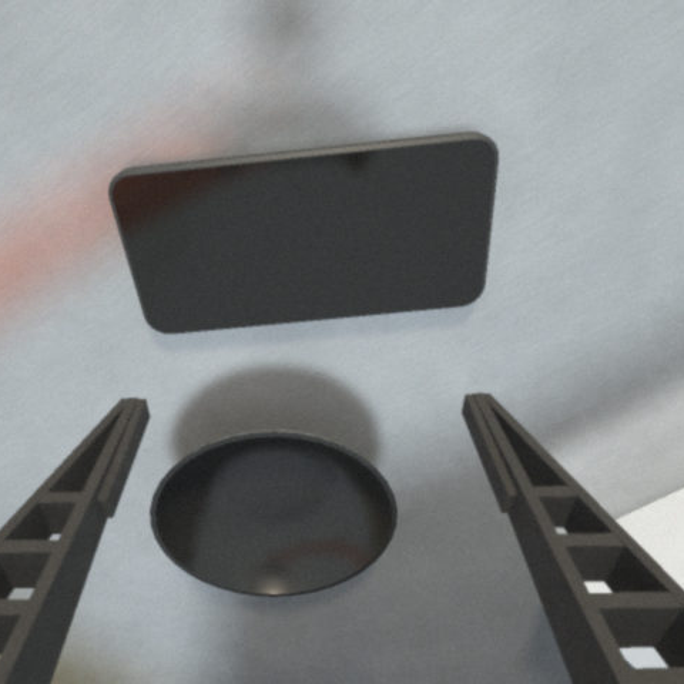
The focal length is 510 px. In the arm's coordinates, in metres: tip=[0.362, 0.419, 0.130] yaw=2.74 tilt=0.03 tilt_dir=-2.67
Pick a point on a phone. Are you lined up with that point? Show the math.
Phone: pixel (309, 232)
Going straight down, the gripper lands at: (296, 233)
Offset right in the image: about 0.005 m
Offset up in the image: about 0.000 m
Image right, in the arm's axes = (cos(yaw), sin(yaw)) = (cos(2.74), sin(2.74)) = (-0.920, 0.391)
Image up, in the arm's axes = (-sin(yaw), cos(yaw)) = (-0.391, -0.920)
Move = offset right * image right + offset up * image up = 0.005 * (-0.920, 0.391) + 0.000 * (-0.391, -0.920) = (-0.005, 0.002) m
Goal = tip + move = (0.362, 0.419) + (-0.005, 0.002) = (0.357, 0.421) m
Distance to move = sqrt((-0.005)^2 + 0.002^2) = 0.005 m
Lined up (within 0.02 m)? 0.005 < 0.02, so yes
